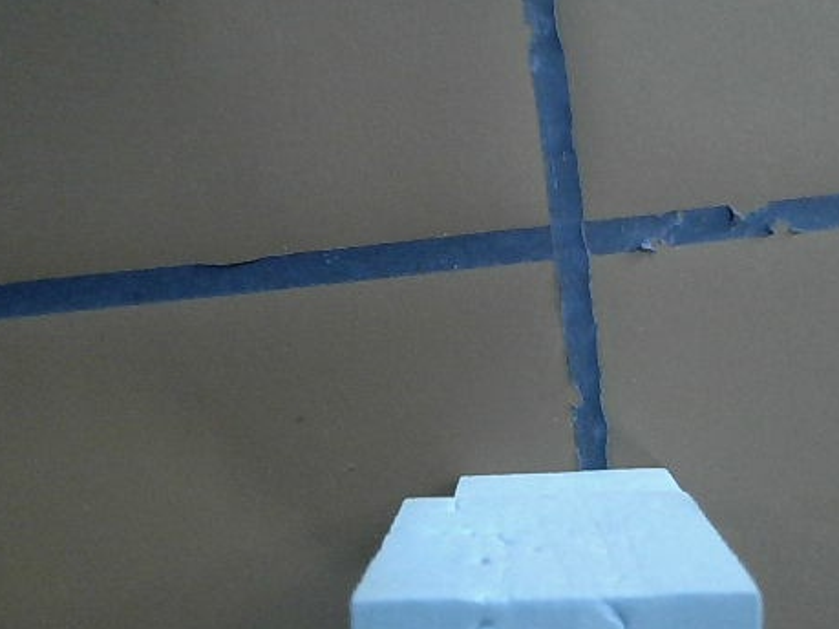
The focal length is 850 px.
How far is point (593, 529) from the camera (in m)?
0.190
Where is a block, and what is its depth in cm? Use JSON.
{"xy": [556, 595], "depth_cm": 15.3}
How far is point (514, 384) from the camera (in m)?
0.244
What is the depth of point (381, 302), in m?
0.242
